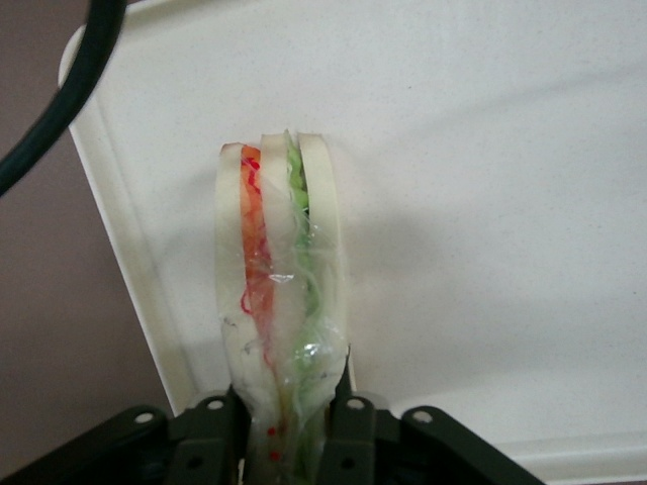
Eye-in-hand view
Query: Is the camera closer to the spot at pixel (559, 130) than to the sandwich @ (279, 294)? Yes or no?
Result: no
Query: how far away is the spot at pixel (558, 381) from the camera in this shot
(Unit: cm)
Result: 19.9 cm
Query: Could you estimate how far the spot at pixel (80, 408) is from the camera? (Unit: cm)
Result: 24.6 cm
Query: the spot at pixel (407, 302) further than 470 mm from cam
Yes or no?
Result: no
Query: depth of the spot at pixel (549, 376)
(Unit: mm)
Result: 198 mm
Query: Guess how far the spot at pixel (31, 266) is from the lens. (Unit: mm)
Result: 223 mm
